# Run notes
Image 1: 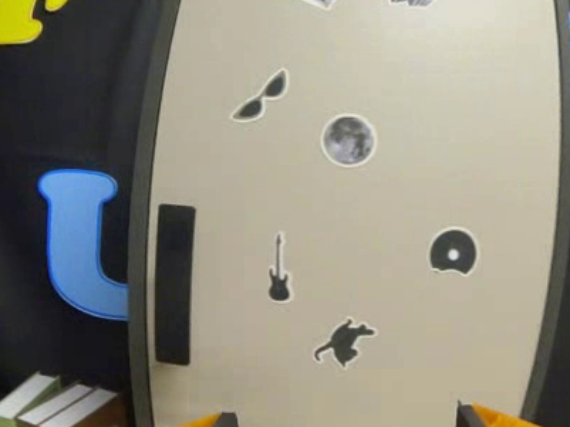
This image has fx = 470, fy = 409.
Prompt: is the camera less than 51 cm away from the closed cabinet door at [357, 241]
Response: Yes.

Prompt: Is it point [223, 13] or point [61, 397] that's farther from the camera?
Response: point [61, 397]

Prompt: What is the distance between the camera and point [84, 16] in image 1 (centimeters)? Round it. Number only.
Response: 77

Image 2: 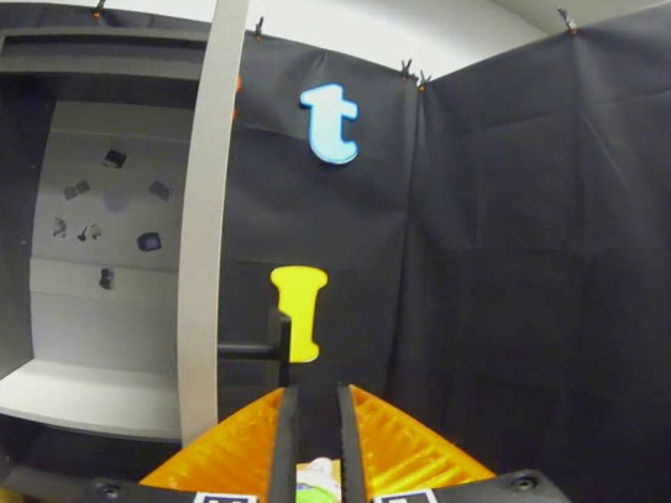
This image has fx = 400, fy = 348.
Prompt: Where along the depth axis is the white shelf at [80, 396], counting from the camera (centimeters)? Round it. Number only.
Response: 54

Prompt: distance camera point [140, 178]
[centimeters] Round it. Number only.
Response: 74

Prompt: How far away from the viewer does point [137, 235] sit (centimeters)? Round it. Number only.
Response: 74

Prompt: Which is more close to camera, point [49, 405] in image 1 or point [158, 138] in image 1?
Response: point [158, 138] in image 1

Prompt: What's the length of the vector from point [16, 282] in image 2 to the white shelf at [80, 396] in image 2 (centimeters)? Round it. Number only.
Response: 27

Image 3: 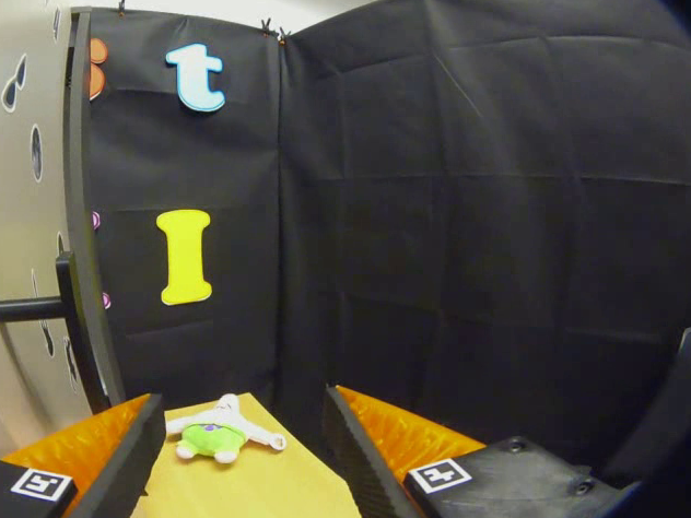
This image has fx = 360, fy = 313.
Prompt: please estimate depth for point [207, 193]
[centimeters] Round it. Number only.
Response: 102

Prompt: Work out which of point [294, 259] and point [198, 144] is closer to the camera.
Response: point [198, 144]

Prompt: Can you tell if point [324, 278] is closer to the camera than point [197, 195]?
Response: No.

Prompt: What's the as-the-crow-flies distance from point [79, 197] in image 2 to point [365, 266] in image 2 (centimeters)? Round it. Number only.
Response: 79

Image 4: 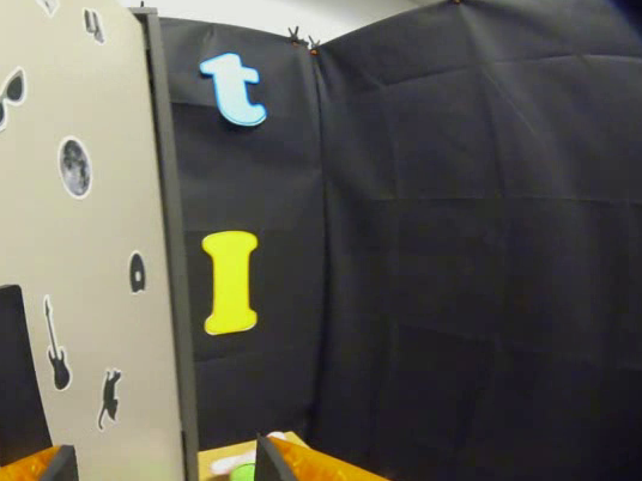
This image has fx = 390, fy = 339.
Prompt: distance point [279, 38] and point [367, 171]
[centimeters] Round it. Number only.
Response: 60

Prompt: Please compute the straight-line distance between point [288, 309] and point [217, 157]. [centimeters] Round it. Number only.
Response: 57

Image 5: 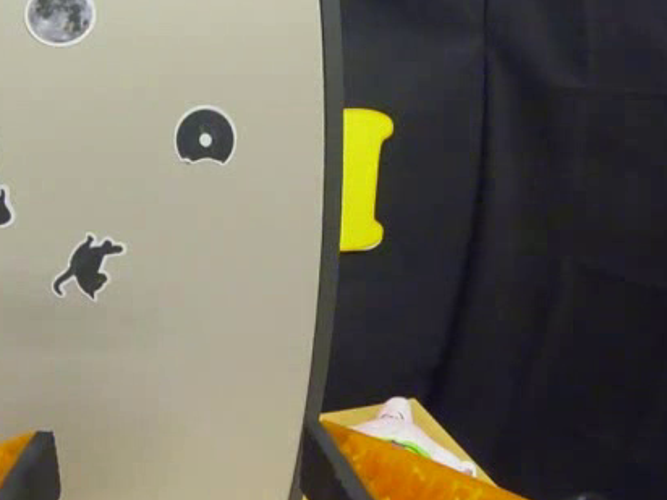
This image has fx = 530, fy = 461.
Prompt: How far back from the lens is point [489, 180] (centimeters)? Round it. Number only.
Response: 114

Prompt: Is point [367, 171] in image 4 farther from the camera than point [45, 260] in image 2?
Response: Yes.

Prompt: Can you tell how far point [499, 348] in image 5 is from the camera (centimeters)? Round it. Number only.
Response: 123

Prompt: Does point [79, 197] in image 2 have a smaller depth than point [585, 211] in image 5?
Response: Yes.

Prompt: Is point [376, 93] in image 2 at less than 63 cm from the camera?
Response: No.

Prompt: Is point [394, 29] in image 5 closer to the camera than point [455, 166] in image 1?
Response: No.

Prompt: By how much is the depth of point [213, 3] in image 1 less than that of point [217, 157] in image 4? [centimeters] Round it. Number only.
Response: 70

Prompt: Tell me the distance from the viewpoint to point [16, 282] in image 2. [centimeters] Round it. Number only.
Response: 58

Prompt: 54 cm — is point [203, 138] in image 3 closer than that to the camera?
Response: No.

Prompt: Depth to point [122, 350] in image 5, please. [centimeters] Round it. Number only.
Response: 32

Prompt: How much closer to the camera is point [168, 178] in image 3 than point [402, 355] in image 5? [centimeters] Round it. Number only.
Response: 29

